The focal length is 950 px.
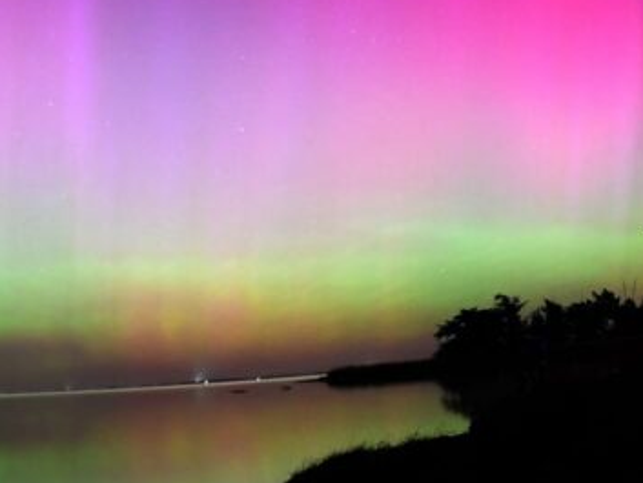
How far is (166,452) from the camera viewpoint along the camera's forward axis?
6726 centimetres

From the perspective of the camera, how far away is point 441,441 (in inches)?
1339

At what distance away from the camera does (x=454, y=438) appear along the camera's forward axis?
33842 mm

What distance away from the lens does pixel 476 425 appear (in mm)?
34637

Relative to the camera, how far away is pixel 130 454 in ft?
219

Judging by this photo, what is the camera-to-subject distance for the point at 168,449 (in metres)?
70.8
